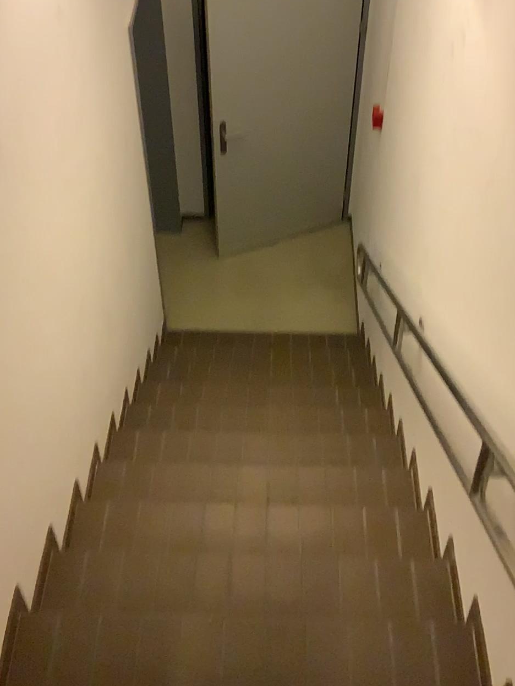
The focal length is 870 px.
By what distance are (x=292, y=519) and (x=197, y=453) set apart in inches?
28.0

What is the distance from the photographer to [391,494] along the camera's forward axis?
323cm

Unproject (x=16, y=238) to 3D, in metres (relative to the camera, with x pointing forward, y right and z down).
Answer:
(2.21, -0.61, -0.27)

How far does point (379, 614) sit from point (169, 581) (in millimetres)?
604

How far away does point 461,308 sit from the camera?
2463 millimetres

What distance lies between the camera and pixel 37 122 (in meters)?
2.38

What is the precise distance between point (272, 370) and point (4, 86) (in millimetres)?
2771

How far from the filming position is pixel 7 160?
2125mm

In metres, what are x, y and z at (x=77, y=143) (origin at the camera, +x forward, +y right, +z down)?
(2.89, -0.60, -0.67)

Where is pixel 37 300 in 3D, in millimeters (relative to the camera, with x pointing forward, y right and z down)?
(2419, -611, -118)

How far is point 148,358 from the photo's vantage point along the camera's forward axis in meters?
4.66

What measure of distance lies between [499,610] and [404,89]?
2257mm

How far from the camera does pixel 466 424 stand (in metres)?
2.41

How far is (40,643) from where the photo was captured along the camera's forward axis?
2233 millimetres

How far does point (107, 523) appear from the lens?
9.78ft

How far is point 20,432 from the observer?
2.32 metres

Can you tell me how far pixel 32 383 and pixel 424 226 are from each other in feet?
4.78
